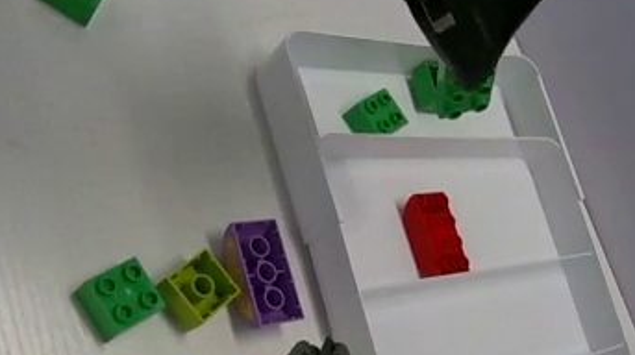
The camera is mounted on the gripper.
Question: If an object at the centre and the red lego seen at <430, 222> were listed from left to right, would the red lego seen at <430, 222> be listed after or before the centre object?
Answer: After

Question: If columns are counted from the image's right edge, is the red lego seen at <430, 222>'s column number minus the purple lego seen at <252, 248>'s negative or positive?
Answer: Negative

